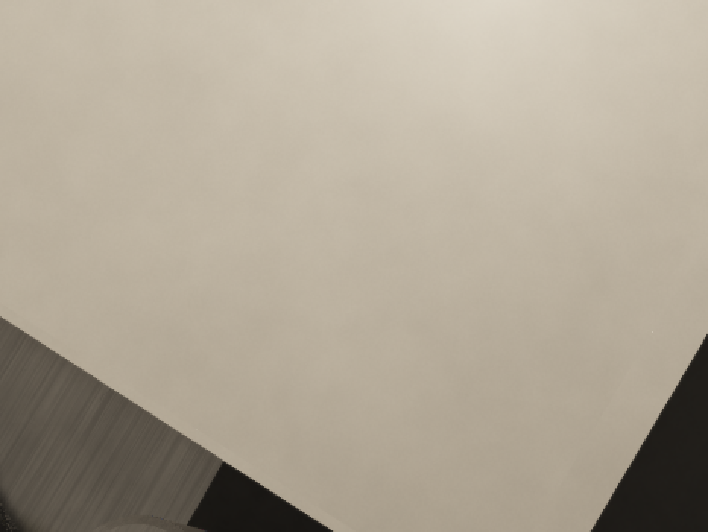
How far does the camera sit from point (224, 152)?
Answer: about 545 mm
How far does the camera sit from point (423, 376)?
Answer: about 520 mm
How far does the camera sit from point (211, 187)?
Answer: about 542 mm
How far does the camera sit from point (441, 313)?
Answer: about 524 mm
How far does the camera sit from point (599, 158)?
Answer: about 532 mm
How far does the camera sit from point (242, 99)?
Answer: about 549 mm
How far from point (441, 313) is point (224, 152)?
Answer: about 100 mm
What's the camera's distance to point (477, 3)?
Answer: about 550 mm
